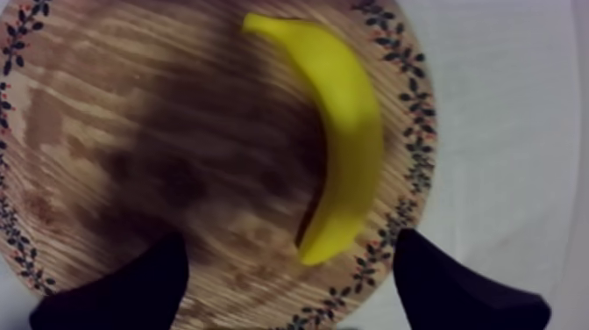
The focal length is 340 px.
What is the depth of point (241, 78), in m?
0.182
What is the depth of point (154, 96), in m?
0.171
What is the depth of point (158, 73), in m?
0.168
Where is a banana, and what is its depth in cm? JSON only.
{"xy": [346, 132], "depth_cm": 17.3}
